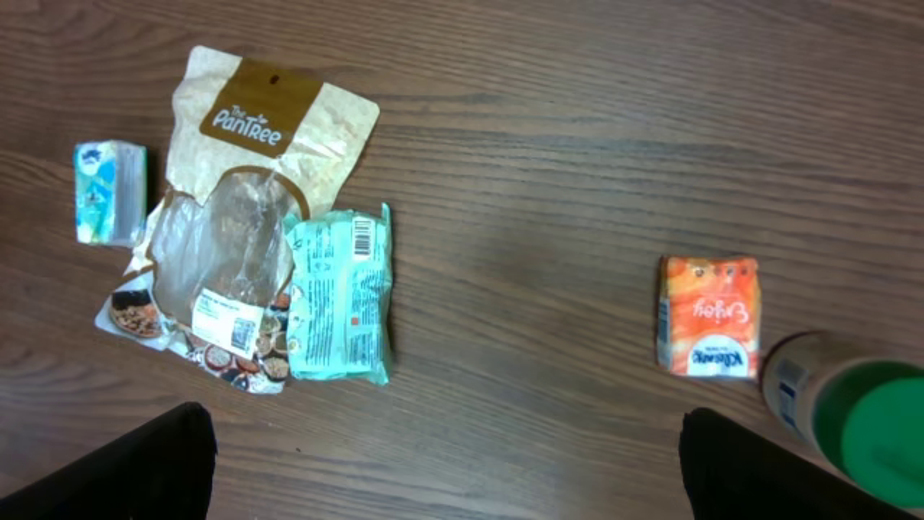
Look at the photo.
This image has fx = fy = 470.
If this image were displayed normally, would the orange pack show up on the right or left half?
right

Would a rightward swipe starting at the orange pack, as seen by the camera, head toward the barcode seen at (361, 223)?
no

